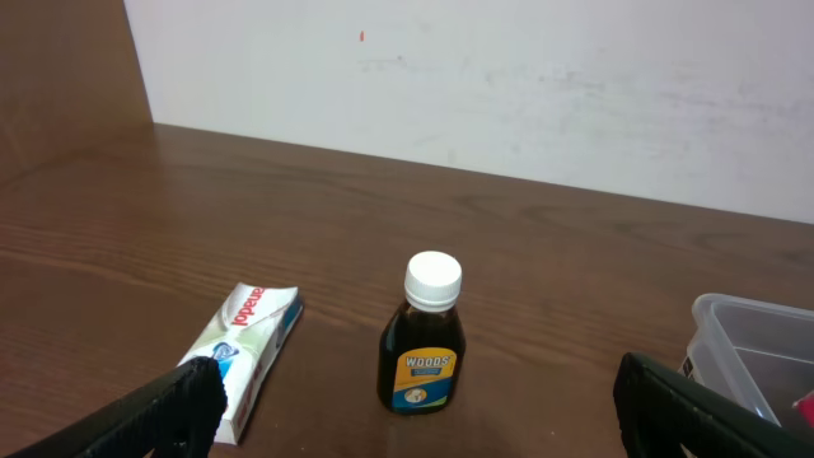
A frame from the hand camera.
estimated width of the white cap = 0.03 m
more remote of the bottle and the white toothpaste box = the white toothpaste box
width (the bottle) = 0.05 m
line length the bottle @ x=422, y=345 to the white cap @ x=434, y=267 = 0.05 m
